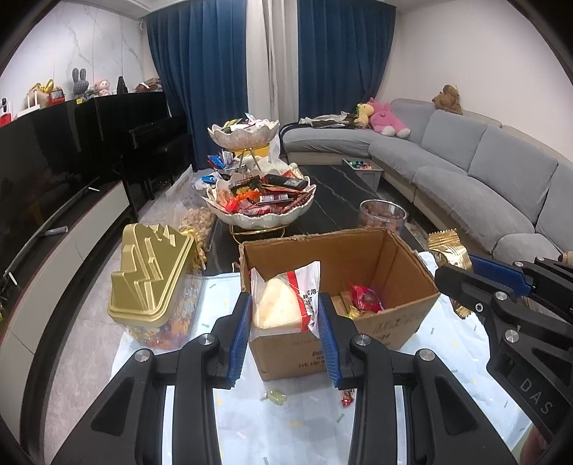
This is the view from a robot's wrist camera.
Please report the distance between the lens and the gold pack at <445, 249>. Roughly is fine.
11 cm.

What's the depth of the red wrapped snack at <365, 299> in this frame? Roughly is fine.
34 cm.

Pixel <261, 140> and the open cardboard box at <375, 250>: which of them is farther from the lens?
Pixel <261, 140>.

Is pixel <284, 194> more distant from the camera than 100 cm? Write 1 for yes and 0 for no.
0

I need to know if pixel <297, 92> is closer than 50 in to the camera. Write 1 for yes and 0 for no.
0

